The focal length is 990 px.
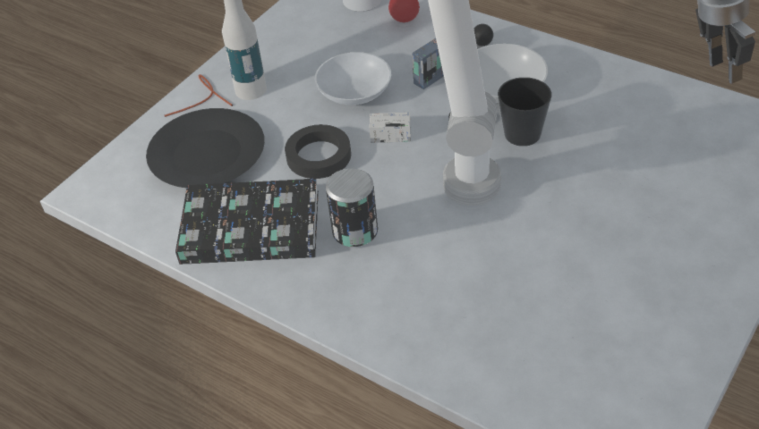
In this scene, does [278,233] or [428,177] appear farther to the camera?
[428,177]

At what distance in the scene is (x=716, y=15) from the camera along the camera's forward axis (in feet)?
4.252

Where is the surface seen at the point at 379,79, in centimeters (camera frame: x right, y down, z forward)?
(-0.1, -25.3, 183.9)

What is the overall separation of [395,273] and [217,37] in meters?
1.718

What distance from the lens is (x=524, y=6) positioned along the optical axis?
9.975 ft

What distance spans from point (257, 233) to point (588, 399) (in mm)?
570

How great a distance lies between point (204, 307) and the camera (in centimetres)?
229.5

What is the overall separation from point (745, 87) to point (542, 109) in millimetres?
1311

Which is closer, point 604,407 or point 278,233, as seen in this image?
point 604,407

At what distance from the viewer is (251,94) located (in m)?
1.831

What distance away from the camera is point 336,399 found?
2.096 meters

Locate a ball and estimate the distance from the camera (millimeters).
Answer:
[483,34], 1875 millimeters

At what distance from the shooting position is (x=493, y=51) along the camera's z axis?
1838 millimetres

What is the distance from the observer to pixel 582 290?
1477 mm

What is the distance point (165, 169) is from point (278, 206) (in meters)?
0.242

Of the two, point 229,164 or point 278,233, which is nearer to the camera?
point 278,233

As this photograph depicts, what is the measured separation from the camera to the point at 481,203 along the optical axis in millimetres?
1606

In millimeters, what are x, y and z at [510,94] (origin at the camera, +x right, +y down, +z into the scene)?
(226, -208, 1702)
